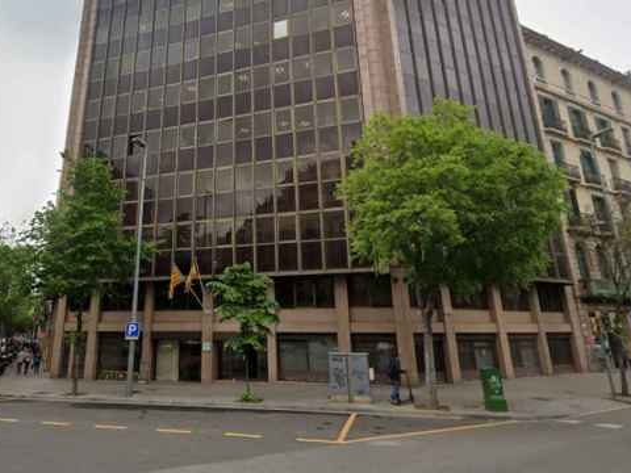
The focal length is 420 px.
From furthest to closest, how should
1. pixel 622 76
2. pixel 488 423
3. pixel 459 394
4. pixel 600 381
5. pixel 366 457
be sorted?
pixel 622 76 > pixel 600 381 > pixel 459 394 > pixel 488 423 > pixel 366 457

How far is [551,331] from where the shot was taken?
29.7 meters

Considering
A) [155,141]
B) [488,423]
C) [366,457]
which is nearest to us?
[366,457]

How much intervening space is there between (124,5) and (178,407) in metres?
33.7

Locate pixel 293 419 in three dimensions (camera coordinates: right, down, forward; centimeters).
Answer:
(-77, 629, 1427)

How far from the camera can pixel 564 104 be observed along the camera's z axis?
37436 mm

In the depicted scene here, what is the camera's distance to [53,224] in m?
20.9

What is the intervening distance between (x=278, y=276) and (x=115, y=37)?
25.3m

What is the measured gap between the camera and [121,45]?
3324 centimetres

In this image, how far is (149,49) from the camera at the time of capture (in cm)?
3244

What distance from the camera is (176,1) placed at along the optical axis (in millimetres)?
32940

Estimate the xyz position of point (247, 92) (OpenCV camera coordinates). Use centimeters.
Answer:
(-482, -1015, 2911)

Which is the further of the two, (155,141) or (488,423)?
(155,141)

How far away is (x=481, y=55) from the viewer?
33228 mm

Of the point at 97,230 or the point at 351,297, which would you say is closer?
the point at 97,230

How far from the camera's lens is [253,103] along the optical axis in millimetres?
28752

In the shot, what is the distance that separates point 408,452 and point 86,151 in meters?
31.4

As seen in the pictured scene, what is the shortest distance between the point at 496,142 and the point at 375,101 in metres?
11.3

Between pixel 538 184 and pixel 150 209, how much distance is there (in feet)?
76.1

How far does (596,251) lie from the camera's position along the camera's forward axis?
3367 cm

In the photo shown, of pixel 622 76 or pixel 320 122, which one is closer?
pixel 320 122

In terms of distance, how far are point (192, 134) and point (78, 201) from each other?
1061 cm

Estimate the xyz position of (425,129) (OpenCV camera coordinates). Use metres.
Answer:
(4.16, -4.10, 16.31)
